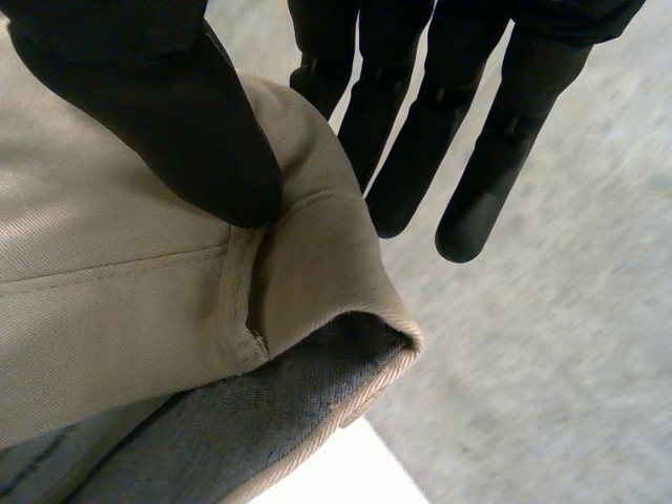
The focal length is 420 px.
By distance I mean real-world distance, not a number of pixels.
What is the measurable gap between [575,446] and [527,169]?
403 mm

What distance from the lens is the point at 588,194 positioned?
582mm

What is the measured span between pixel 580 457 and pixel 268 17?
0.92 metres

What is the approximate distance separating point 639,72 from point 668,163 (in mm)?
131

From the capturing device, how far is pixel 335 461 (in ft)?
1.85

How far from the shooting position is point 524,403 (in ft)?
1.99

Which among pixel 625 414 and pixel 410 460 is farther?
pixel 410 460

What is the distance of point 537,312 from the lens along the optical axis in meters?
0.60

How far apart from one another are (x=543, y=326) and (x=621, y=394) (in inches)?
5.06

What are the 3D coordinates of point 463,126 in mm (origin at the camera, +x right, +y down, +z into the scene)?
(209, -194, 656)

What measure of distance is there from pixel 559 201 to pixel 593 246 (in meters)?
0.08

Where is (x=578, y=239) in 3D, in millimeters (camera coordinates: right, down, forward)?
(350, -12, 585)

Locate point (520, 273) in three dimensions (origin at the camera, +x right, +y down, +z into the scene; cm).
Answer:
(28.0, 3.7, 61.5)

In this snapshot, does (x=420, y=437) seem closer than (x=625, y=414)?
No

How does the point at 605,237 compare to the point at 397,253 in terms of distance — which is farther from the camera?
the point at 397,253

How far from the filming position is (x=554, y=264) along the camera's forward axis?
0.60 metres

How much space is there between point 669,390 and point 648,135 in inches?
13.37

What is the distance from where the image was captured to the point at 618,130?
56.9cm

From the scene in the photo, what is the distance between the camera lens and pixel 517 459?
0.61m

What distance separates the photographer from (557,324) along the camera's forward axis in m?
0.59

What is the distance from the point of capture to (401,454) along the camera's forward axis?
679 mm
